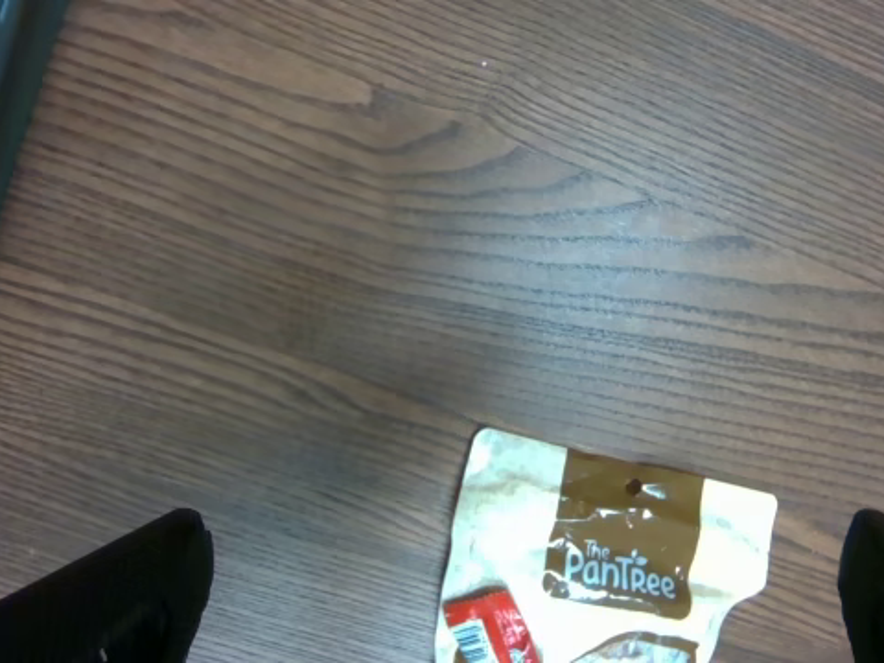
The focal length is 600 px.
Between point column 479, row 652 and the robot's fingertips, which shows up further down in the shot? point column 479, row 652
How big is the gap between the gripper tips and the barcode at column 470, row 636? approximately 7.8 in
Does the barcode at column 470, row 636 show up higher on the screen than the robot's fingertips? no
